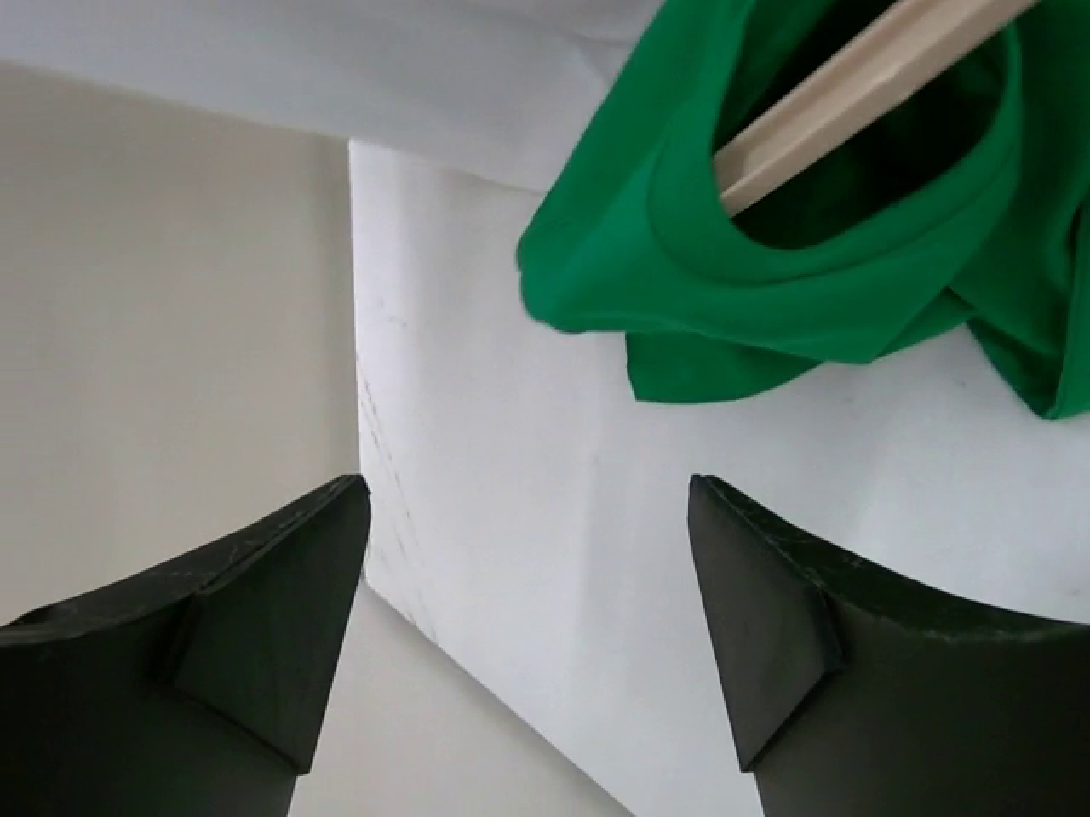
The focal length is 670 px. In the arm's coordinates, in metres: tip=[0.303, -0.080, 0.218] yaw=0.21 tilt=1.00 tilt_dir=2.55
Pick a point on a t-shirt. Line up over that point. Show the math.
T-shirt: pixel (940, 222)
Going straight down, the gripper lands at: (885, 375)
Gap right in the picture ≈ 0.049 m
Gap up in the picture ≈ 0.058 m
Picture right, in the arm's axes = (cos(yaw), sin(yaw)) = (cos(0.21), sin(0.21)) = (0.978, 0.208)
Picture up, in the arm's axes = (-sin(yaw), cos(yaw)) = (-0.208, 0.978)
Move = gap right · picture right + gap up · picture up = 0.049 · (0.978, 0.208) + 0.058 · (-0.208, 0.978) = (0.036, 0.067) m
New position = tip + move = (0.303, -0.080) + (0.036, 0.067) = (0.339, -0.013) m
Length of the move = √(0.036² + 0.067²) = 0.076 m
Already lined up (within 0.02 m)? 0.076 ≥ 0.02, so no
